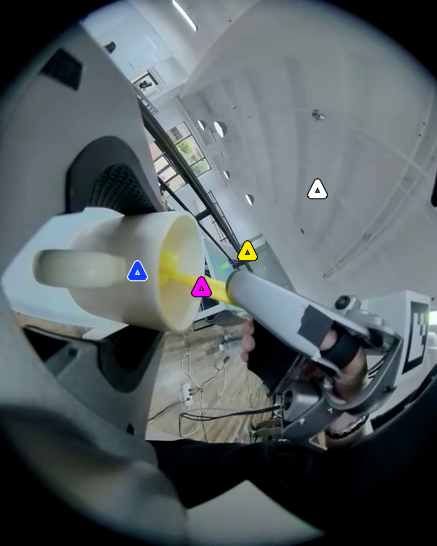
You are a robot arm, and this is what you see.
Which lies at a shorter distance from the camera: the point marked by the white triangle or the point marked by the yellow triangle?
the point marked by the white triangle
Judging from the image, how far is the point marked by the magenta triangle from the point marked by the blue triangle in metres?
0.05 m
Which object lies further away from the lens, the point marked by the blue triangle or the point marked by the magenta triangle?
the point marked by the magenta triangle
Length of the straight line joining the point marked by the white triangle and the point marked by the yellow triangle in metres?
3.99 m
